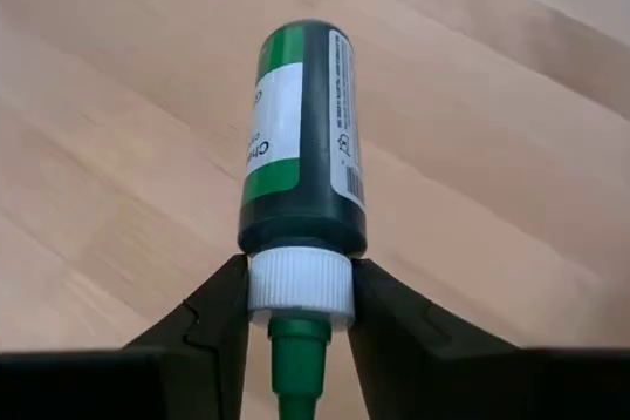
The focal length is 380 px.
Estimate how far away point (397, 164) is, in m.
0.207
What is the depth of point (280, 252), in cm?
9.2
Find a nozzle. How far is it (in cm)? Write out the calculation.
Position in the image: (300, 336)
Endpoints: (272, 368), (323, 368)
Apparent size = 323 - 272 = 51 px
Real size: about 1.2 cm
Depth = focal length * real size / apparent size = 380 * 1.2 / 51 = 8.9 cm
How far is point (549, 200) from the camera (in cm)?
20.1
